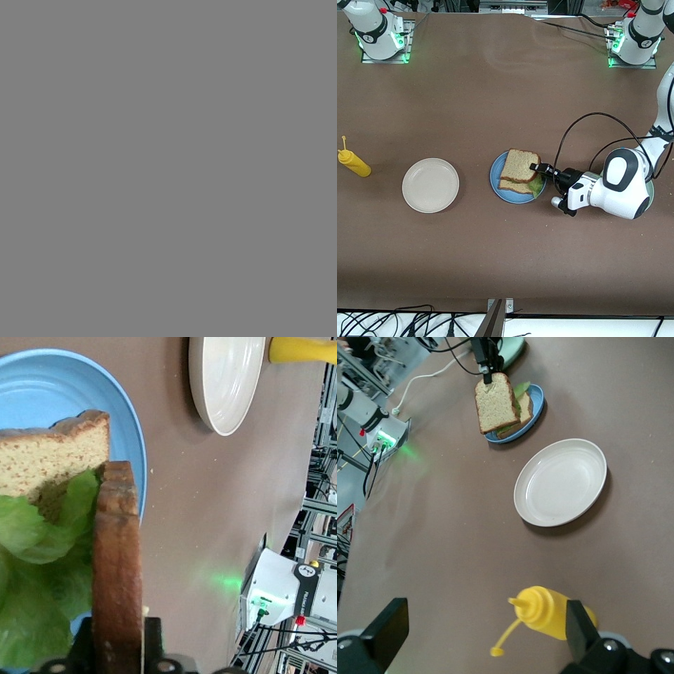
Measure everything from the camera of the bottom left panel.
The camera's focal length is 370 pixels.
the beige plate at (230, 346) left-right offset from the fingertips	Right by 12 cm.
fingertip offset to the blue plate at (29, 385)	Left by 6 cm, up by 12 cm, forward by 6 cm.
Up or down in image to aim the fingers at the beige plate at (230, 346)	Up.
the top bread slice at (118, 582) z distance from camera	13 cm.
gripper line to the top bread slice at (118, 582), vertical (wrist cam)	Up by 4 cm.
